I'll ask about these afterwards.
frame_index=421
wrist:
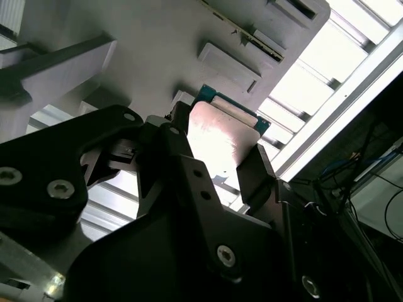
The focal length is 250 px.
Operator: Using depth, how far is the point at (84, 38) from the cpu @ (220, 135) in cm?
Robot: Roughly 16.0 cm
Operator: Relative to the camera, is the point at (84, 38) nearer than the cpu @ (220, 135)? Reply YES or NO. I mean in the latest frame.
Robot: NO
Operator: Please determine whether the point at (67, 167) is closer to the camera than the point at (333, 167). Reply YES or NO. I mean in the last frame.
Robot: YES
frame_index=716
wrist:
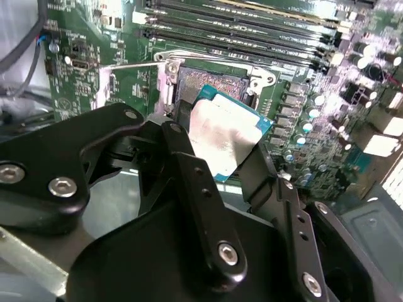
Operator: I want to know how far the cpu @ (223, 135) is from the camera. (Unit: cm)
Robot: Roughly 15.1 cm
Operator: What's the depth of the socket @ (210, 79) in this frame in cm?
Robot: Roughly 21.1 cm
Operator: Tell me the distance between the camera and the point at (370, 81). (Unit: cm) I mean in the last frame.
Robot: Roughly 21.0 cm
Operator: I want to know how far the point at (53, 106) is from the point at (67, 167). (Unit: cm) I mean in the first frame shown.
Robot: Roughly 22.5 cm
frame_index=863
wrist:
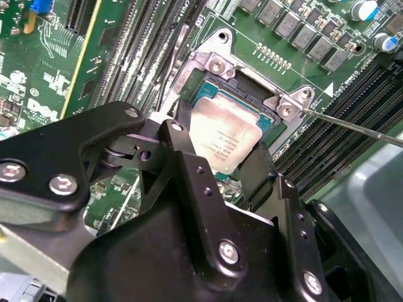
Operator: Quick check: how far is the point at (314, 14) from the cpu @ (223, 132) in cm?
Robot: Roughly 7.6 cm
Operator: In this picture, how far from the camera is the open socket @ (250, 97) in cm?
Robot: Roughly 14.4 cm
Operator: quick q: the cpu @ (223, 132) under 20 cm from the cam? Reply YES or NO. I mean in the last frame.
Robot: YES
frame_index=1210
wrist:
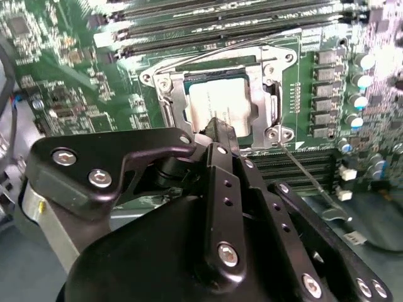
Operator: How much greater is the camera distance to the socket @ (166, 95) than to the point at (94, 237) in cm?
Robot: Roughly 10.4 cm
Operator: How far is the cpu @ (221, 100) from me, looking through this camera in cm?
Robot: Roughly 16.8 cm
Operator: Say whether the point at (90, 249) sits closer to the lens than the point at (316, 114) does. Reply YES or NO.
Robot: YES
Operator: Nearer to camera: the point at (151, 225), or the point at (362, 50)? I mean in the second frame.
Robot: The point at (151, 225)
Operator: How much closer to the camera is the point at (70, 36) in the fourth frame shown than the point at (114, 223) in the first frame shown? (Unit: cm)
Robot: 18.6 cm
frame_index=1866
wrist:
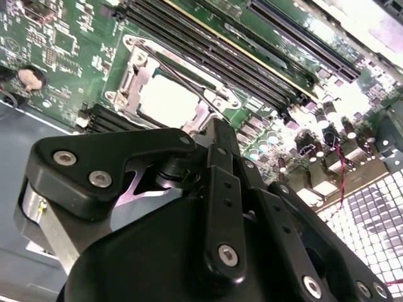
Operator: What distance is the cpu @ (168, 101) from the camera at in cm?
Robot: Roughly 20.7 cm
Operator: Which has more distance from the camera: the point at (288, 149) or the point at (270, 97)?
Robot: The point at (288, 149)
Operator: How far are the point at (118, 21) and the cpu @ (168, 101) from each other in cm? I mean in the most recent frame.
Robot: Roughly 6.9 cm
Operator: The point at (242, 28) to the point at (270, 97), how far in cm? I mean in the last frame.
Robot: Roughly 5.8 cm
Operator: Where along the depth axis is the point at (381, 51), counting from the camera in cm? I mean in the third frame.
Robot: Roughly 12.6 cm
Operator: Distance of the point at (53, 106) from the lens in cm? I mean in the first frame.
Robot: Roughly 25.9 cm
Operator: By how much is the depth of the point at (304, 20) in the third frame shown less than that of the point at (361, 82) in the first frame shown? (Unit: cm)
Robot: 11.0 cm
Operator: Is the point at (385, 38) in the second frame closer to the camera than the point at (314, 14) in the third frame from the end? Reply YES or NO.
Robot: NO
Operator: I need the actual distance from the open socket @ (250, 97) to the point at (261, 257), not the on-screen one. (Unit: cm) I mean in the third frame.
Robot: Roughly 9.2 cm
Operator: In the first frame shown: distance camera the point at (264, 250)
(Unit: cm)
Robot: Roughly 8.0 cm
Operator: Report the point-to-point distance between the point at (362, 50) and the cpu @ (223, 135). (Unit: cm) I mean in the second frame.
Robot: Roughly 13.8 cm
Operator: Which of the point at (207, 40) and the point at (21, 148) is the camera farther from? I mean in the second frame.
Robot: The point at (207, 40)
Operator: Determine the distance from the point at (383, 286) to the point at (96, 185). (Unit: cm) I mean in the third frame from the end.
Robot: Roughly 18.1 cm
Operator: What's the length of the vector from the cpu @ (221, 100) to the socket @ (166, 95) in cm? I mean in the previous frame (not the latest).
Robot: Roughly 3.9 cm
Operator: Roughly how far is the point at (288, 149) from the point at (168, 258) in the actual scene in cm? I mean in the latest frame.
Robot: Roughly 19.2 cm
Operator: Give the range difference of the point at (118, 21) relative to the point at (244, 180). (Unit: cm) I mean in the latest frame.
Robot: Roughly 4.9 cm
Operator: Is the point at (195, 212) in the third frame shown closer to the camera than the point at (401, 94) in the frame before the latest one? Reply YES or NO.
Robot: YES
